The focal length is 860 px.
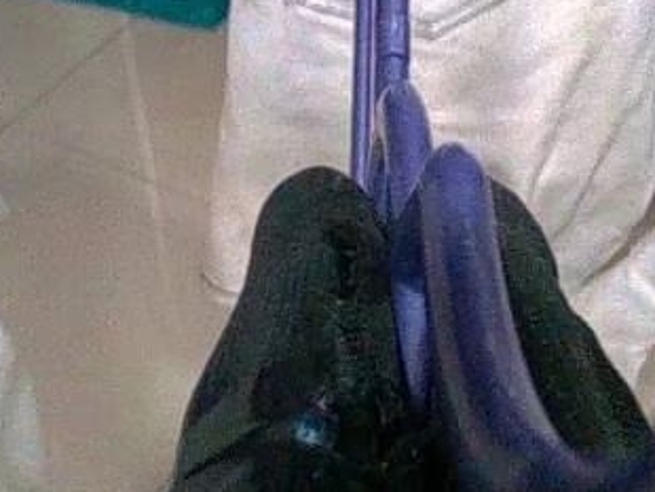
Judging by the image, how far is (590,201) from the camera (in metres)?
0.480

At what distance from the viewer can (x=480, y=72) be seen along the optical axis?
43.0 cm

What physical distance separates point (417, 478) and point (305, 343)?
14 mm

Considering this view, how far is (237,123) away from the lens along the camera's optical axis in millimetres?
466

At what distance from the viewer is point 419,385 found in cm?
7.1

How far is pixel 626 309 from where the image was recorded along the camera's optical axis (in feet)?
1.228

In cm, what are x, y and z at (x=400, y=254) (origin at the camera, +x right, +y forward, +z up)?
(0.7, 8.1, -0.1)

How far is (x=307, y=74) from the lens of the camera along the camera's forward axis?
42.7 cm

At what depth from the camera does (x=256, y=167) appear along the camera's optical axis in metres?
0.487

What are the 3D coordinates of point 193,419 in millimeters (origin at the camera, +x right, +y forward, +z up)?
(-10, 68, -13)

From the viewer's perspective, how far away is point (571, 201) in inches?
18.57

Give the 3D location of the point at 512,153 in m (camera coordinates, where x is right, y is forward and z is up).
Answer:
(0.097, 0.449, 0.049)

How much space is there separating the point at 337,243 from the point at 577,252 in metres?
0.439

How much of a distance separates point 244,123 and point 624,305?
0.216 m

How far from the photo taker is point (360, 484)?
0.063m
